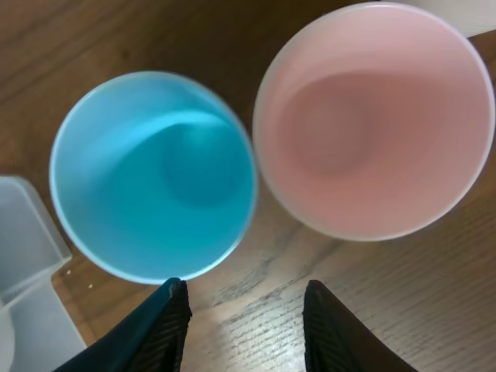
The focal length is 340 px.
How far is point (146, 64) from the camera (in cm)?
19.8
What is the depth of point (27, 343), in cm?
22.9
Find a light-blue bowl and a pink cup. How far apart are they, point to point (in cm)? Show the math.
Light-blue bowl: pixel (154, 169), depth: about 19.5 cm
Pink cup: pixel (374, 112), depth: about 18.4 cm
Offset across the image: about 12.8 cm
Depth offset = 19.5 - 18.4 = 1.1 cm
Straight-line distance = sqrt(offset across the image^2 + depth offset^2) = sqrt(12.8^2 + 1.1^2) = 12.8 cm
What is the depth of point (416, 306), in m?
0.20
